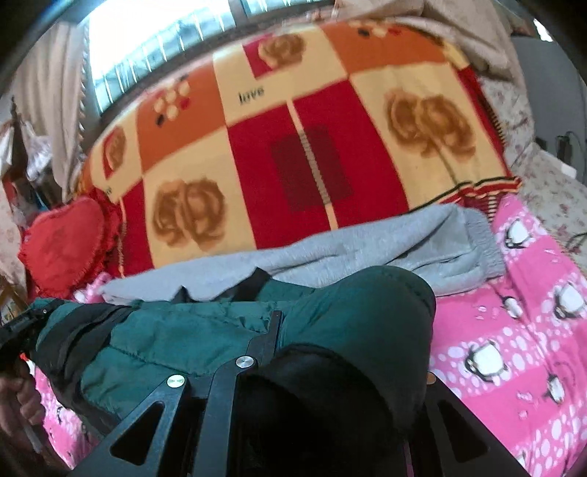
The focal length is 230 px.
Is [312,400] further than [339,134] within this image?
No

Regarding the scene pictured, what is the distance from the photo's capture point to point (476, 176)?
0.282 meters

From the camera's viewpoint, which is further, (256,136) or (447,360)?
(256,136)

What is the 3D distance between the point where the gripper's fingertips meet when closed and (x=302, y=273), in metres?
0.198

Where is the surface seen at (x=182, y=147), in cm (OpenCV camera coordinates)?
(-25.0, -24.9, 41.0)

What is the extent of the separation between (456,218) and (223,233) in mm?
402

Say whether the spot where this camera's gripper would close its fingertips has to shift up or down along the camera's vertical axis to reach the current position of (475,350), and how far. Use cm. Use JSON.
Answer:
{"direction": "down", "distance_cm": 6.3}

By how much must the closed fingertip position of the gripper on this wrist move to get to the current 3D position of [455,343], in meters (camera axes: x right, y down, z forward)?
(0.177, 0.057, 0.064)

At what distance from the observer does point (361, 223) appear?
1.206 feet

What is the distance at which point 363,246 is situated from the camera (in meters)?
0.323

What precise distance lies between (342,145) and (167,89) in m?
0.474

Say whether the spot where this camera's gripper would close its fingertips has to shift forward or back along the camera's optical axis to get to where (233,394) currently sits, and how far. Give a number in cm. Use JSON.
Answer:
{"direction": "back", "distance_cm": 6.9}

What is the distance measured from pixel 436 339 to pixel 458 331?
3.3 cm

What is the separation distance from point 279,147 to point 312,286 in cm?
25.6

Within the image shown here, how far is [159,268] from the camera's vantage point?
436mm

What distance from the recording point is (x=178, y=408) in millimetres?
51

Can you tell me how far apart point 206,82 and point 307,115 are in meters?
0.268

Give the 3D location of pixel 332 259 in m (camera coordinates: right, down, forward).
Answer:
(0.054, 0.000, 0.326)

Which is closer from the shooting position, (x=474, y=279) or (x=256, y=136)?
(x=474, y=279)

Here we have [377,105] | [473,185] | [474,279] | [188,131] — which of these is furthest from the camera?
[188,131]

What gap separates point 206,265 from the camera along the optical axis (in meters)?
0.403

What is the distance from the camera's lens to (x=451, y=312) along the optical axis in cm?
23.0

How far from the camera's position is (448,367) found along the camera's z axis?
0.175 m

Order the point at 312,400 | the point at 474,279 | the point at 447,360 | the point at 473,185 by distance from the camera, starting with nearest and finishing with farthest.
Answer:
the point at 312,400, the point at 447,360, the point at 474,279, the point at 473,185

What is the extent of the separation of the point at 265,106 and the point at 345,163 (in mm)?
197

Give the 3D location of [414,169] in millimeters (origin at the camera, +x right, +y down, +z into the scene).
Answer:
(205, -157, 332)

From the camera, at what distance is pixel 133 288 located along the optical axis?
1.323ft
